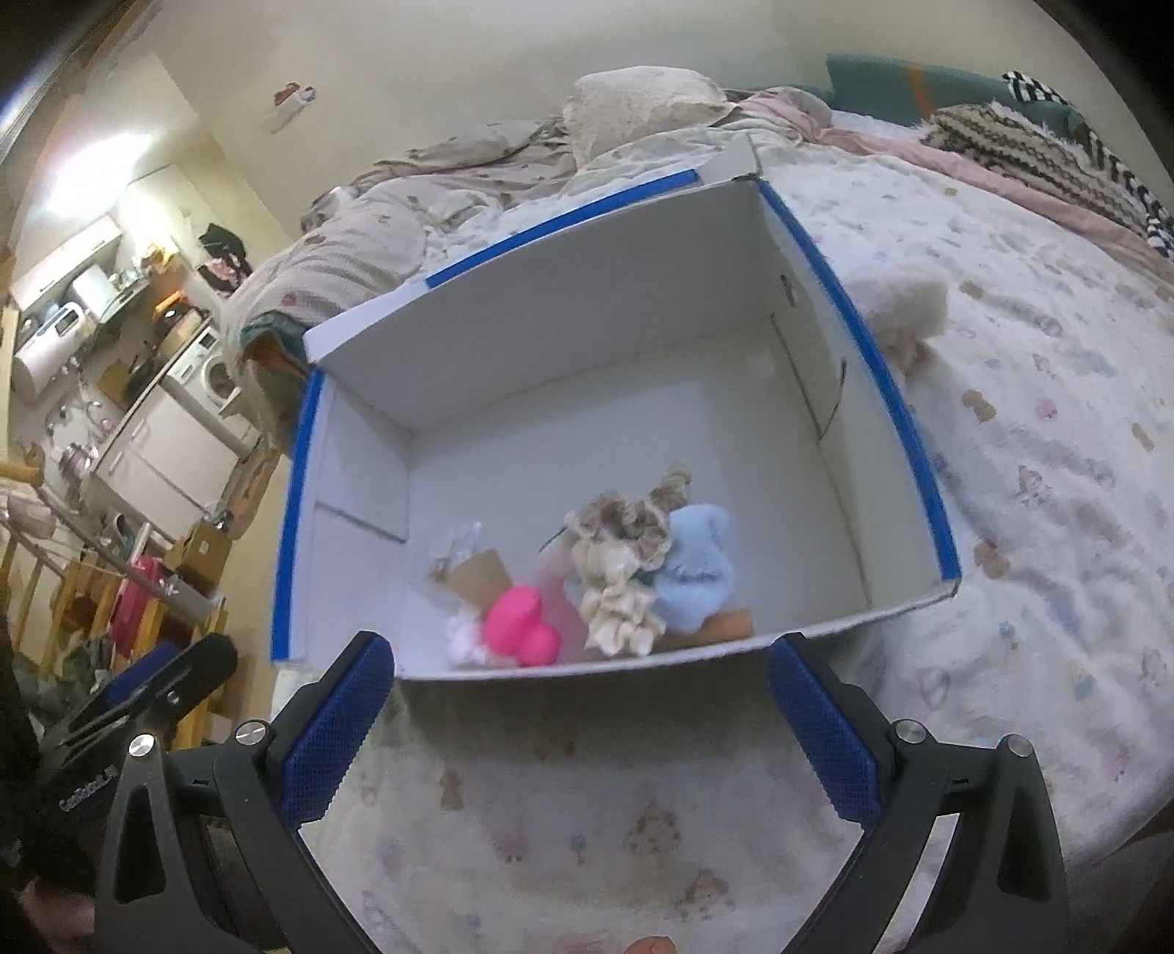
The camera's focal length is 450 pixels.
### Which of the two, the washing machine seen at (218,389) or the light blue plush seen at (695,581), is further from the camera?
The washing machine

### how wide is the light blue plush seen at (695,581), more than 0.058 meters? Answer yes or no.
No

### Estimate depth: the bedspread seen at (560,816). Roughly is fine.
0.21 meters

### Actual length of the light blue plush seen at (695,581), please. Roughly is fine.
0.06 meters

